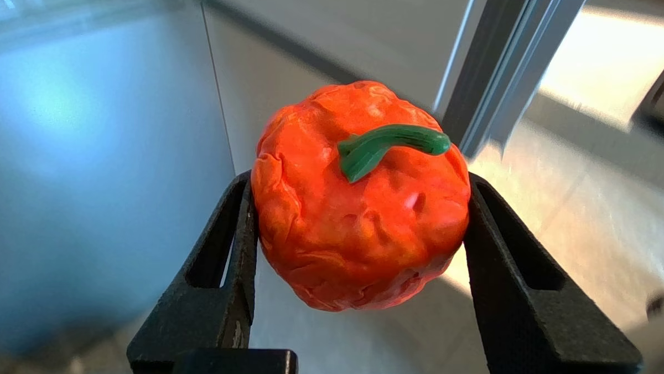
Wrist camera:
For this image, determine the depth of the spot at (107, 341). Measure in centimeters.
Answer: It's 96.9 centimeters away.
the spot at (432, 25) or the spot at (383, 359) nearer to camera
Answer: Looks like the spot at (432, 25).
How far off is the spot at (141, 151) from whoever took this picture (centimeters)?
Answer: Close to 72.7 centimeters.
